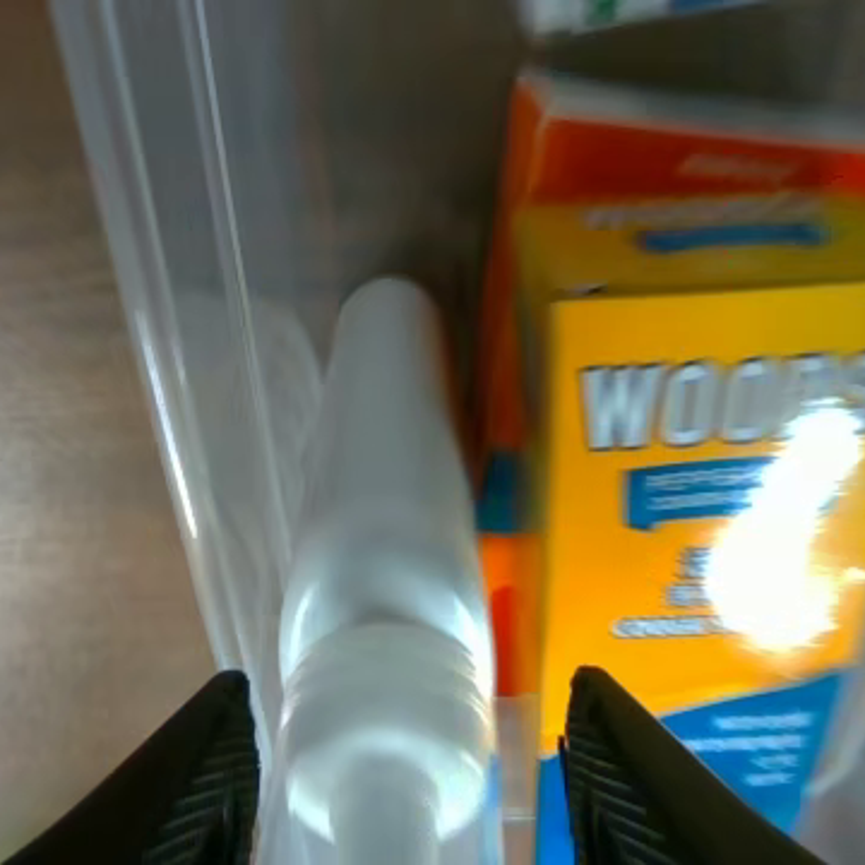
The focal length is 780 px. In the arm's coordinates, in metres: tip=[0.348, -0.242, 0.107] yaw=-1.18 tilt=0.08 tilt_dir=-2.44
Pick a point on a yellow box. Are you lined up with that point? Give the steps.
Yellow box: pixel (748, 323)
Going straight down, the gripper lands at: (405, 335)
Offset right in the picture: about 0.043 m
Offset up in the picture: about 0.039 m
Picture right, in the arm's axes = (cos(yaw), sin(yaw)) = (cos(-1.18), sin(-1.18)) = (0.381, -0.925)
Picture up, in the arm's axes = (-sin(yaw), cos(yaw)) = (0.925, 0.381)
Move = offset right * picture right + offset up * picture up = 0.043 * (0.381, -0.925) + 0.039 * (0.925, 0.381) = (0.052, -0.025) m
Goal = tip + move = (0.348, -0.242) + (0.052, -0.025) = (0.400, -0.267) m
Length of the move = sqrt(0.052^2 + (-0.025)^2) = 0.058 m
Lined up (within 0.02 m)? 0.058 >= 0.02, so no
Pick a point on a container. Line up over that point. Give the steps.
Container: pixel (289, 121)
Going straight down, the gripper lands at: (405, 335)
Offset right in the picture: about -0.025 m
Offset up in the picture: about 0.050 m
Picture right, in the arm's axes = (cos(yaw), sin(yaw)) = (cos(-1.18), sin(-1.18)) = (0.381, -0.925)
Picture up, in the arm's axes = (-sin(yaw), cos(yaw)) = (0.925, 0.381)
Move = offset right * picture right + offset up * picture up = -0.025 * (0.381, -0.925) + 0.050 * (0.925, 0.381) = (0.037, 0.042) m
Goal = tip + move = (0.348, -0.242) + (0.037, 0.042) = (0.385, -0.200) m
Length of the move = sqrt(0.037^2 + 0.042^2) = 0.056 m
Lined up before moving (within 0.02 m)? 0.056 >= 0.02, so no
